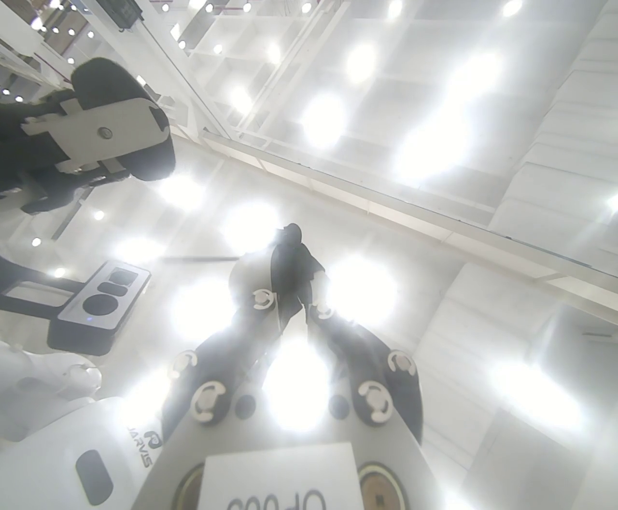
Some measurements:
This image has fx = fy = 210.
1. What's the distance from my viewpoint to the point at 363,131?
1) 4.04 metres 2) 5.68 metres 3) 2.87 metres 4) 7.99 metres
1
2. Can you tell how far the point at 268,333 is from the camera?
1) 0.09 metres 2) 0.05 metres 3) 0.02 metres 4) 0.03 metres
1
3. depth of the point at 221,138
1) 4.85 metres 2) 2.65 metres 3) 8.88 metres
1
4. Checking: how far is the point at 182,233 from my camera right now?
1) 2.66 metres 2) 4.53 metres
2
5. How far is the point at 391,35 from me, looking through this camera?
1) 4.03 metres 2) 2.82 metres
1
